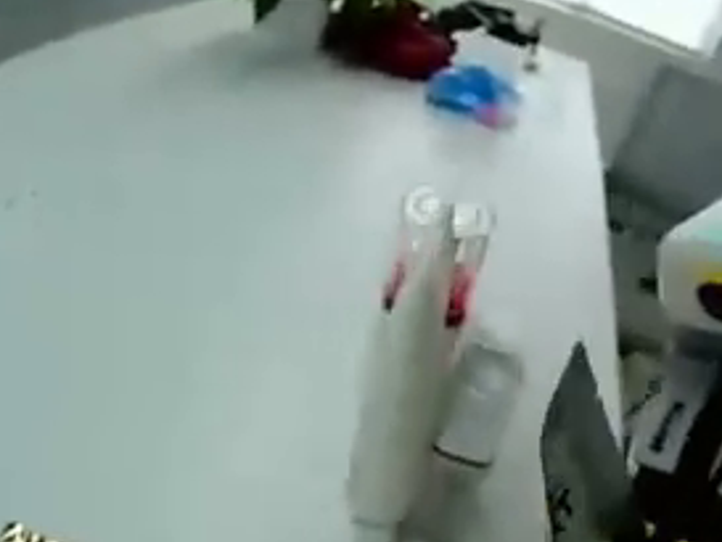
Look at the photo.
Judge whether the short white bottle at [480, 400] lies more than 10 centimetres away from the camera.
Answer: Yes
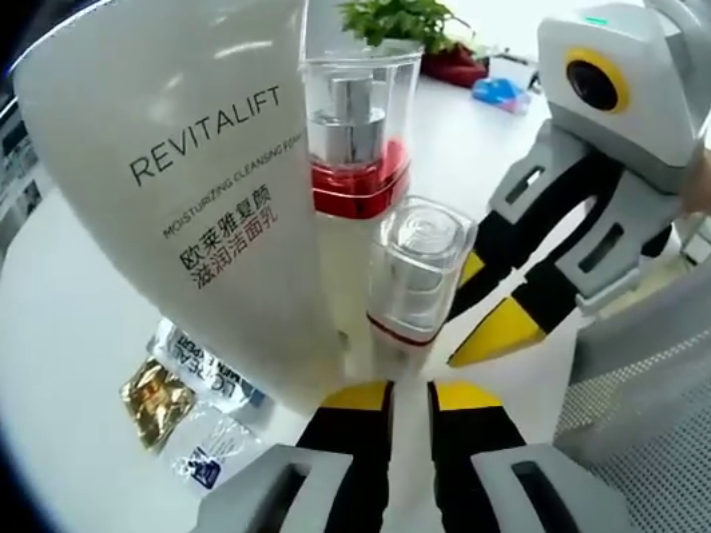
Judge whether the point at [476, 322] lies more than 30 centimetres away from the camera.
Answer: No
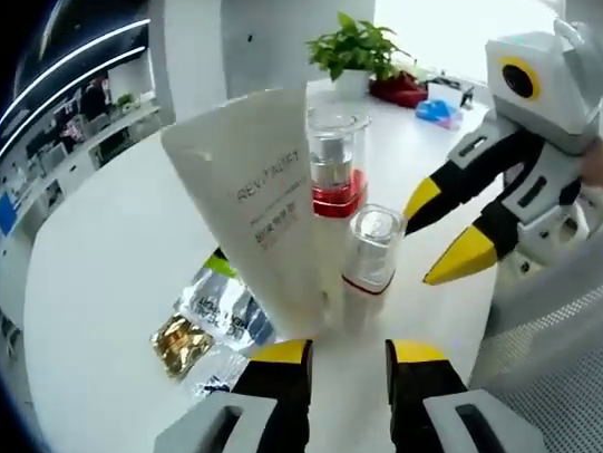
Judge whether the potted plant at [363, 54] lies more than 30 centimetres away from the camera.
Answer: Yes
